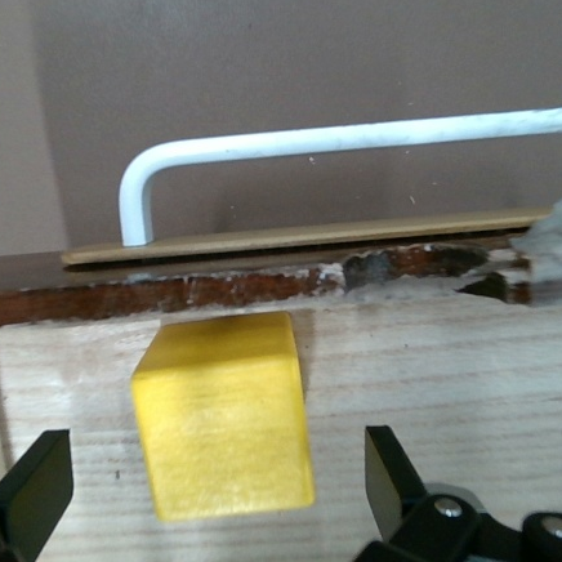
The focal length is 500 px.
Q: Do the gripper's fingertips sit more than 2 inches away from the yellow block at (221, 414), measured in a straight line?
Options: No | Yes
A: No
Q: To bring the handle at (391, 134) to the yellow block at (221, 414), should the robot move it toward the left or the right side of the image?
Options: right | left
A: left
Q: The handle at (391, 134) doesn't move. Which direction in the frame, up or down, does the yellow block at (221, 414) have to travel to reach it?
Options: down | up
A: up
